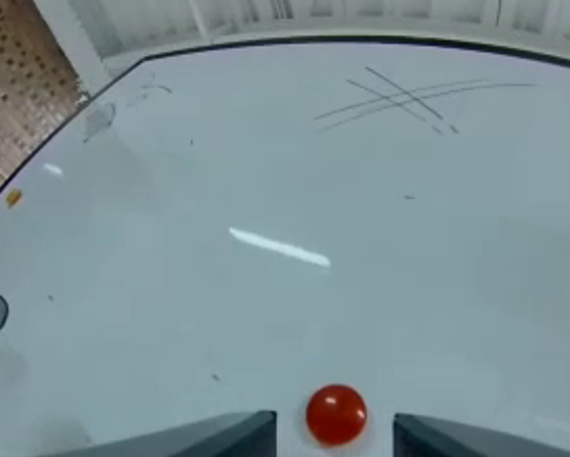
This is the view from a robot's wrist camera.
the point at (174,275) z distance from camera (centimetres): 23.6
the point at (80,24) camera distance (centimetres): 261.3
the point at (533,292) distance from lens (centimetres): 14.8
